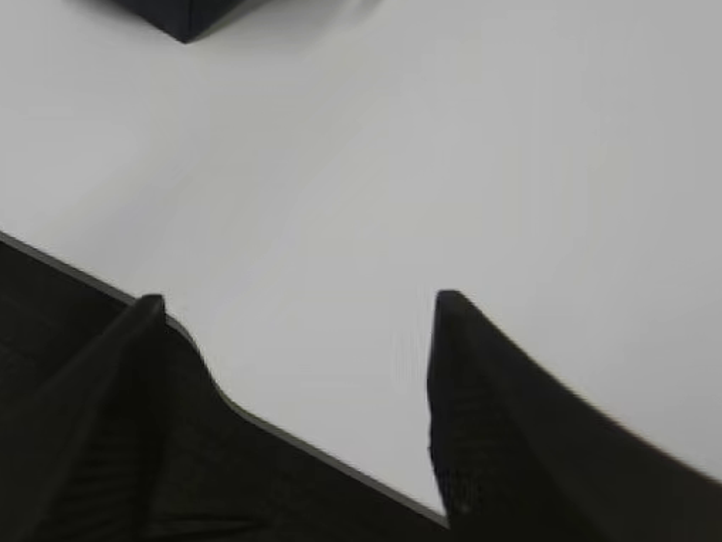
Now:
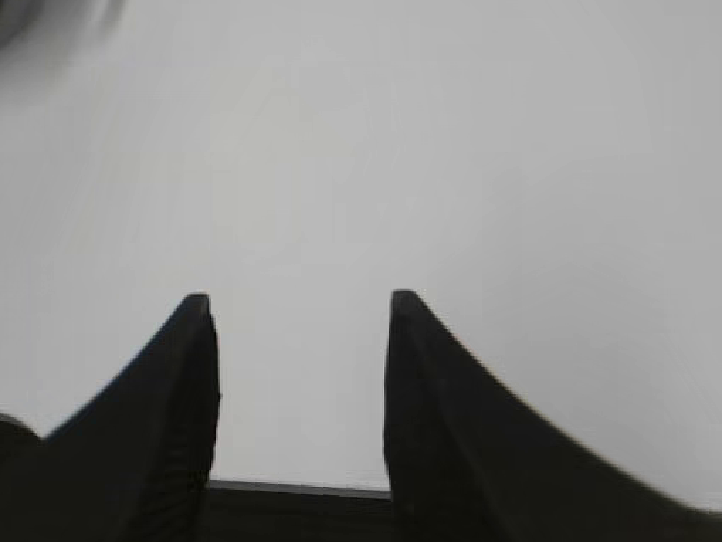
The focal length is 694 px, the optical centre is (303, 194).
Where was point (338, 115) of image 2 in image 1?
[568, 154]
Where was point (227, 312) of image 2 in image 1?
[399, 308]
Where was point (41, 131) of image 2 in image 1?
[281, 85]
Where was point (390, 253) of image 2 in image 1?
[582, 310]
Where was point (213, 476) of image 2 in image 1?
[342, 453]
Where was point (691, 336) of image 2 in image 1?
out of view
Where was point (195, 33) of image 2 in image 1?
[446, 34]
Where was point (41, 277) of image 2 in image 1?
[243, 215]
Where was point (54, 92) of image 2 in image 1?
[302, 54]
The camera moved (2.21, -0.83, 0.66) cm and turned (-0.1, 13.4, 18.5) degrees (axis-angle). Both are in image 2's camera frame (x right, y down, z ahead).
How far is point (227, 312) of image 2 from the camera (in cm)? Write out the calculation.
Match in image 1: (399, 308)
Lens distortion: small
Without the rotation = (399, 308) rotated by (0.1, -13.4, -18.5) degrees = (269, 296)
Shift in x = 269 − 227 = 42 px
Pixels from centre = 269 − 303 = -34 px
Depth = (focal length × move right − pixels from centre × move ahead) ÷ shift = (694 × 2.21 − (-34) × 0.66) ÷ 42 = (1533.74 − (-22.44)) ÷ 42 = 1556.18 ÷ 42 = 37.1 cm
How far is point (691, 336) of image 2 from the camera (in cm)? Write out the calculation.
Match in image 1: out of view, so can't triangulate
Estimated depth ≈ 36.5 cm
